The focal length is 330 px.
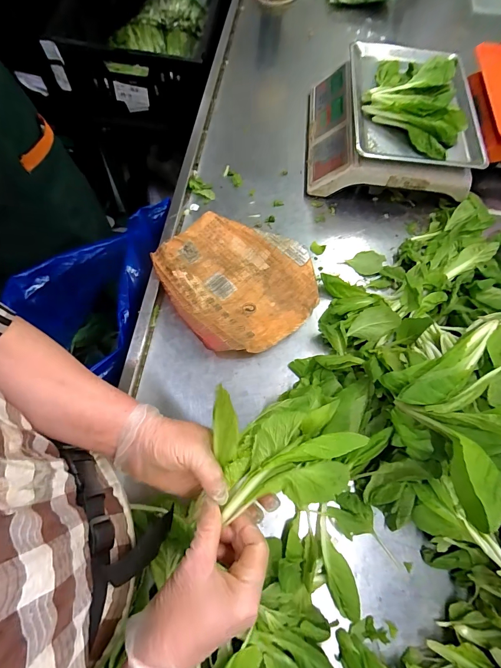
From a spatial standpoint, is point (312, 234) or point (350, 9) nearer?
point (312, 234)

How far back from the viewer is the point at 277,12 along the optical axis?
0.923m

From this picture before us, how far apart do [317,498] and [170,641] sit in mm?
161

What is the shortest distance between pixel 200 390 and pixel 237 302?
169 millimetres

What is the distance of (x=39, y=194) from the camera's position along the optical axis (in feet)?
2.116

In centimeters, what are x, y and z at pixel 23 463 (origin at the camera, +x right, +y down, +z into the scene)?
(-15.5, 8.9, 22.8)

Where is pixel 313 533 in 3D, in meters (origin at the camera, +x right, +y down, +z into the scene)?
(0.087, 0.277, 0.463)

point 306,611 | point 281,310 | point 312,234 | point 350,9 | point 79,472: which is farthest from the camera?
point 350,9

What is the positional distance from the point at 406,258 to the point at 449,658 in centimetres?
57.2

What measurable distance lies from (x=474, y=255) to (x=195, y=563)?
2.087 ft

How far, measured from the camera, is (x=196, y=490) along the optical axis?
0.365 metres

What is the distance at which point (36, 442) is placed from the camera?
274mm

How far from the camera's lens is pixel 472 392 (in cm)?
40.7

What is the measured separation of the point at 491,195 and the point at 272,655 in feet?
2.968

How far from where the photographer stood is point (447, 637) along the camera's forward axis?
421 mm

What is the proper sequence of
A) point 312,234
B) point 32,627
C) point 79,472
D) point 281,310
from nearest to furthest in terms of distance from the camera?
point 32,627
point 79,472
point 281,310
point 312,234

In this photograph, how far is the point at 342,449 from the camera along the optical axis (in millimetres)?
333

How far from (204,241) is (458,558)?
61.4 centimetres

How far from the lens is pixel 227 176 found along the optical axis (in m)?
0.688

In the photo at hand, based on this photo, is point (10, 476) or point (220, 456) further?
point (220, 456)

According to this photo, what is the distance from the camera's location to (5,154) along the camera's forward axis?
1.823 feet

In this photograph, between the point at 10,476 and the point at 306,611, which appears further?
the point at 306,611

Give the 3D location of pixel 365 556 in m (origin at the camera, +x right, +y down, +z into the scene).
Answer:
(0.159, 0.308, 0.461)
